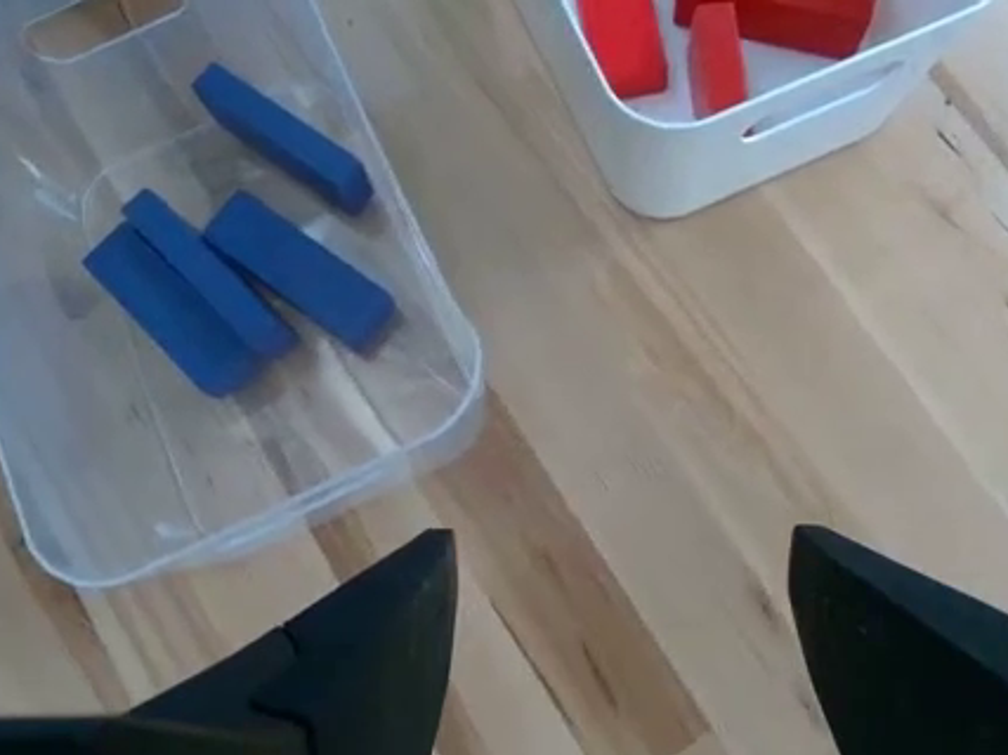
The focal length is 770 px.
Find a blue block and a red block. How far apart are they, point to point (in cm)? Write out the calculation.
Blue block: pixel (258, 121), depth: about 29.6 cm
Red block: pixel (716, 55), depth: about 29.0 cm
Gap in the image plane: about 17.8 cm
Depth gap = 29.6 - 29.0 = 0.6 cm
Distance = sqrt(gap in the image plane^2 + depth gap^2) = sqrt(17.8^2 + 0.6^2) = 17.8 cm
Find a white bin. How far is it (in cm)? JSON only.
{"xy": [678, 161], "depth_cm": 25.5}
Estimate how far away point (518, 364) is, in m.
0.301
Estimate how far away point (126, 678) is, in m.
0.283
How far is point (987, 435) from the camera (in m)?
0.290
